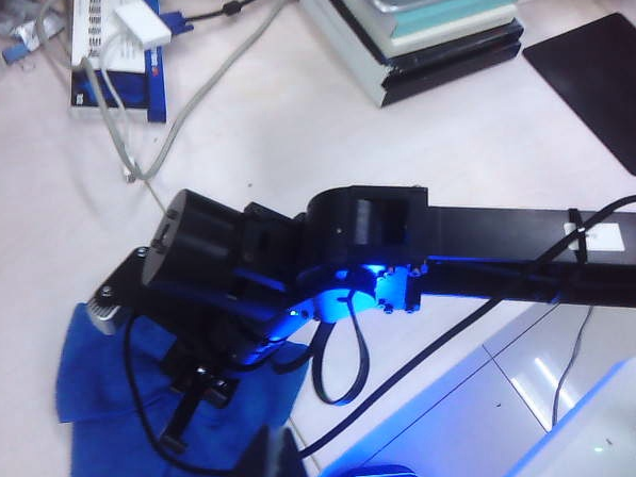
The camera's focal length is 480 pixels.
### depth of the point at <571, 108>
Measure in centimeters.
Around 77.1 cm

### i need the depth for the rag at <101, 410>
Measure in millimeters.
Around 406 mm

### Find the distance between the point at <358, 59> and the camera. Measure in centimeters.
Around 65.7 cm

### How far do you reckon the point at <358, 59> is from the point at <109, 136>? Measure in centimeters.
Around 33.6 cm

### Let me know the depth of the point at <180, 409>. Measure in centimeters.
Around 34.0 cm

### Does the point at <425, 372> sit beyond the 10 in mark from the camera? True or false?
True

